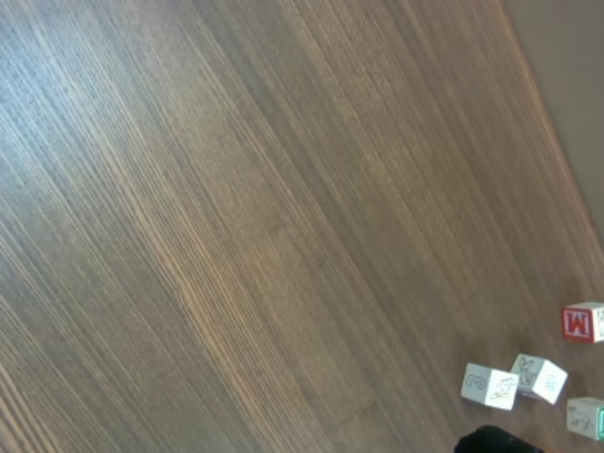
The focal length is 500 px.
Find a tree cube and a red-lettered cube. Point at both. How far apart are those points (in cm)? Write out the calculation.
Tree cube: at (489, 389), depth ≈ 40.9 cm
Red-lettered cube: at (590, 320), depth ≈ 44.2 cm
Difference across the image ≈ 12.1 cm
Depth difference = 44.2 - 40.9 = 3.3 cm
Straight-line distance = √(difference across the image² + depth difference²) = √(12.1² + 3.3²) = 12.5 cm
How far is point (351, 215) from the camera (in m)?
0.40
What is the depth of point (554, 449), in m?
0.47
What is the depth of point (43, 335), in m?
0.33
